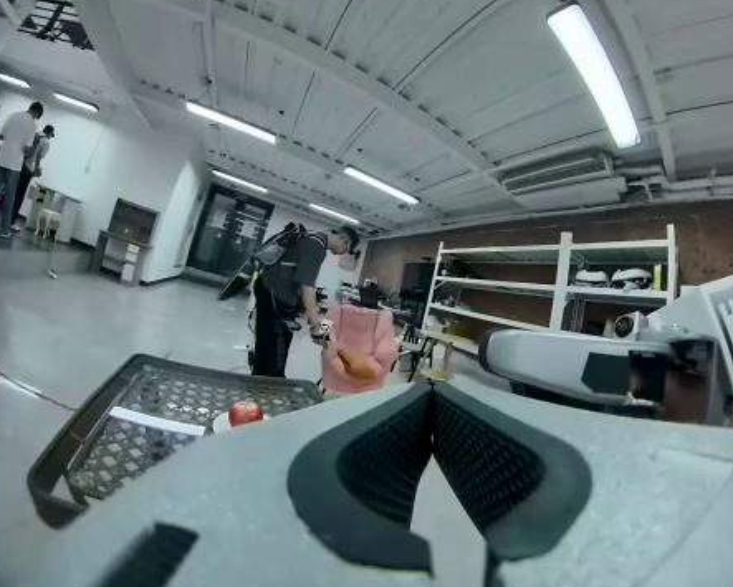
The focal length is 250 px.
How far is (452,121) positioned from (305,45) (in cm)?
164.6

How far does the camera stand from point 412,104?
2087mm

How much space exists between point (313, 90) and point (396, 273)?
4.313 meters

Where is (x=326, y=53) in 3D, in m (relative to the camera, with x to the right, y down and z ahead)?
(-0.490, -2.092, 1.691)

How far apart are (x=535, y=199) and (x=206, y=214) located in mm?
6717

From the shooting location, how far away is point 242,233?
231.85 inches

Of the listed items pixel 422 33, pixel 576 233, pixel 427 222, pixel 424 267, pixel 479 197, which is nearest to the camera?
pixel 422 33

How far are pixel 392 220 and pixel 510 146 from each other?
157.09 inches

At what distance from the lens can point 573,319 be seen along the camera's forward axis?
7.330 feet

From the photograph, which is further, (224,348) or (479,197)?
(479,197)

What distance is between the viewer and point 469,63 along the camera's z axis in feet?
4.572

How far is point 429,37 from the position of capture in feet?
4.207

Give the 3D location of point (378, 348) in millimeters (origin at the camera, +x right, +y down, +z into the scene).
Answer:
(101, 525, 2420)

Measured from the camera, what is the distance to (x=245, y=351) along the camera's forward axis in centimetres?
292.8

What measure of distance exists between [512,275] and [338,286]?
13.048 feet

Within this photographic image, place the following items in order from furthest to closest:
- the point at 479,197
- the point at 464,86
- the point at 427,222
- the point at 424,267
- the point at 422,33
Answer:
the point at 427,222, the point at 424,267, the point at 479,197, the point at 464,86, the point at 422,33

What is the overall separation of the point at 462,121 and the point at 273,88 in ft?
7.399

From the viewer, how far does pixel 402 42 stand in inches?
55.53

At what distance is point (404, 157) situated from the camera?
127.12 inches

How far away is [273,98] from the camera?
8.559ft

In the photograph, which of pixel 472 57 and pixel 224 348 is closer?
pixel 472 57

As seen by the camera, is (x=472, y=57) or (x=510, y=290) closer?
(x=472, y=57)

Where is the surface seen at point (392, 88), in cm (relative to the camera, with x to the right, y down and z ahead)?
(15.7, -198.9, 196.8)
